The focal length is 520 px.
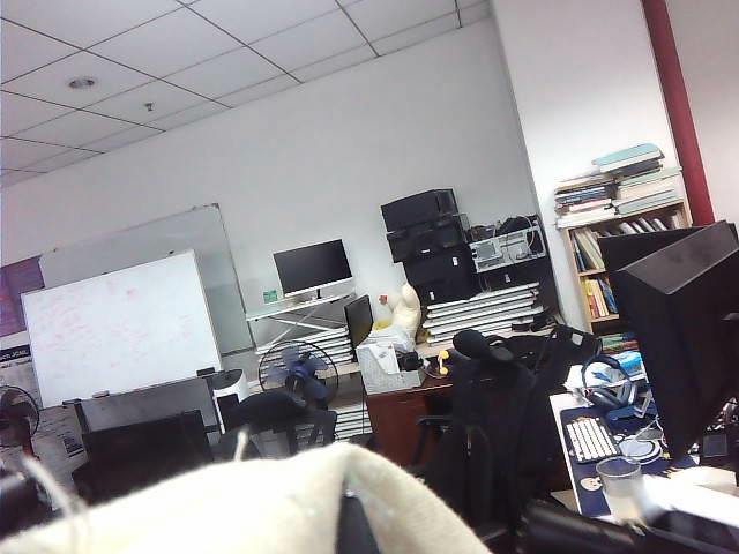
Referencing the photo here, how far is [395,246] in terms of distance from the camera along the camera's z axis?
3.65 metres

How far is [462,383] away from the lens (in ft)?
6.57

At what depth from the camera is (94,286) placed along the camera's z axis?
3762mm

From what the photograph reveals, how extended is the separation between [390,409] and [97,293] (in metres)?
2.28

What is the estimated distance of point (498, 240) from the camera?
11.113 feet

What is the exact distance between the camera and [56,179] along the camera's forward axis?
440.2 centimetres

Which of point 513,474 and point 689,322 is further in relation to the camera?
point 513,474

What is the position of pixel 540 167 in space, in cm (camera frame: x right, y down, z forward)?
(100.5, -65.6, 321.2)

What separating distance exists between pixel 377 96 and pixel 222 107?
1174 mm

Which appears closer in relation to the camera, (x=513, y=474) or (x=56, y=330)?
(x=513, y=474)

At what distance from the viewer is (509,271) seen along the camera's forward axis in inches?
138.50

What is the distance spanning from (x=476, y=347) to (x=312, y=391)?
114.0cm

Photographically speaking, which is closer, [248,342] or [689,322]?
[689,322]

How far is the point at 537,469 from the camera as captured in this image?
2.09 meters

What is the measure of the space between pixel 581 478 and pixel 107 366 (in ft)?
11.18

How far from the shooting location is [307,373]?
9.049ft

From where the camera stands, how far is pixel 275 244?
4084 millimetres

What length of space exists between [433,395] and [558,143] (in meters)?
1.68

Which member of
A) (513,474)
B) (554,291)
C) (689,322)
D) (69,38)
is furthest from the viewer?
(554,291)

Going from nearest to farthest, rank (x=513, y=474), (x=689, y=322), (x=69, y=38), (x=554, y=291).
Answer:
(x=689, y=322)
(x=513, y=474)
(x=69, y=38)
(x=554, y=291)

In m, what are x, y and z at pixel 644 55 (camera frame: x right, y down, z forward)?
(1.539, -1.258, 3.022)

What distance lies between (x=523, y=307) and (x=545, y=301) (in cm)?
16.3

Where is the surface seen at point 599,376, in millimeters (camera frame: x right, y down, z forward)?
(813, 369, 1918)
